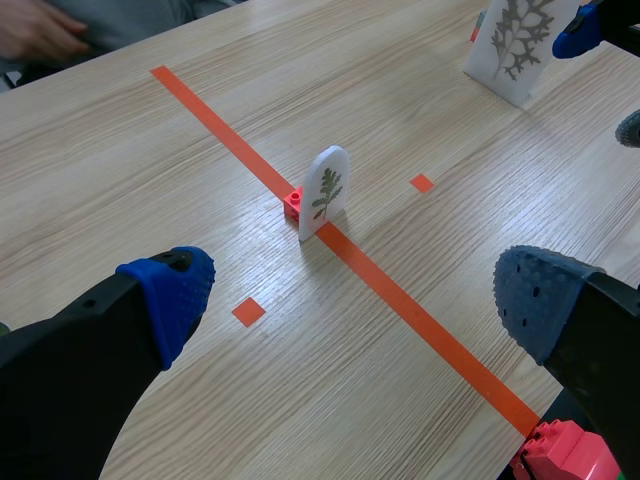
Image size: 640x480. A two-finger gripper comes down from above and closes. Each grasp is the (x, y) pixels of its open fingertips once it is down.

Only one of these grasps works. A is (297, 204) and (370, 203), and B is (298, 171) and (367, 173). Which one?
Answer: B

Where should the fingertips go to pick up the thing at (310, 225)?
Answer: [[295, 206], [353, 157]]

